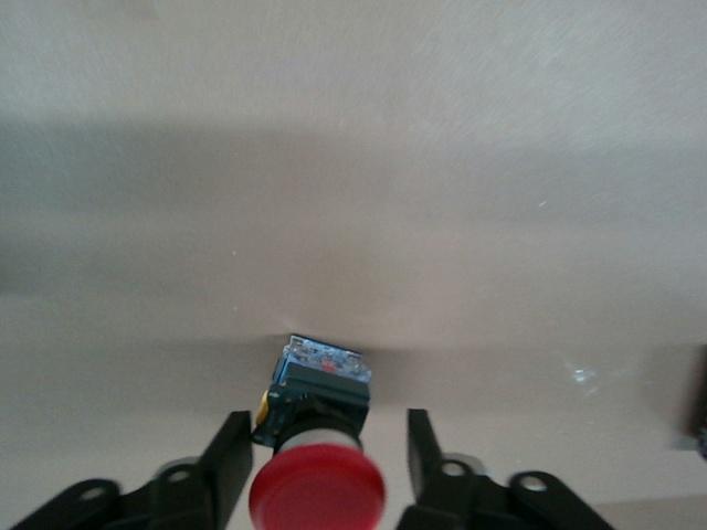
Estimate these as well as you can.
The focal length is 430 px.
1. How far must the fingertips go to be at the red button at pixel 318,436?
roughly 0.041 m
